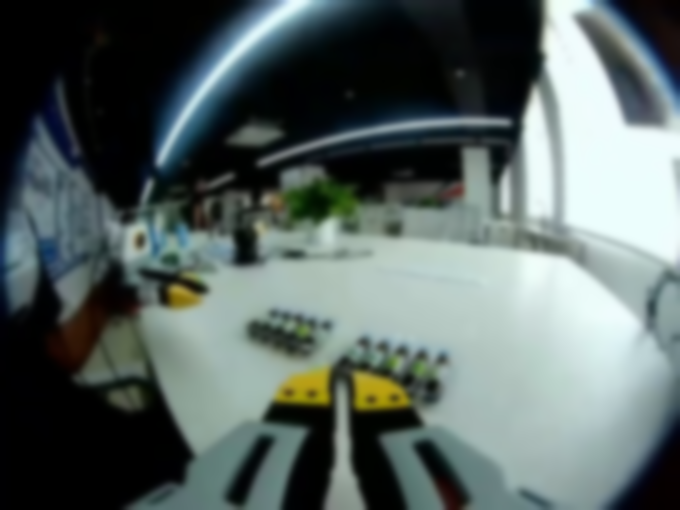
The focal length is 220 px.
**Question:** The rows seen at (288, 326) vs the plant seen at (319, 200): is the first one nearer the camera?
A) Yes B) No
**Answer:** A)

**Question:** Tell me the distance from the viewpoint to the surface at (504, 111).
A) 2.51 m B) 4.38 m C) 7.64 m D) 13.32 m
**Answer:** A)

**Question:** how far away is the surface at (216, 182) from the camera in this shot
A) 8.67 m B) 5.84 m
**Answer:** B)

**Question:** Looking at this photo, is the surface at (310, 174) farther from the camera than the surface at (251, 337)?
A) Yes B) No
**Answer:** A)

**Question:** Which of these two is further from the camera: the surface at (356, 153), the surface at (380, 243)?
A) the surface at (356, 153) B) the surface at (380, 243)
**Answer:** A)

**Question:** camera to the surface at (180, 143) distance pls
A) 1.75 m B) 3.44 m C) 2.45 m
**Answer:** B)

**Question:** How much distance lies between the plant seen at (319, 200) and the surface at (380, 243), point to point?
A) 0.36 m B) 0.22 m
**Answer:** A)

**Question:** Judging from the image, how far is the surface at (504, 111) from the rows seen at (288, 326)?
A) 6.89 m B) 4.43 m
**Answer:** B)

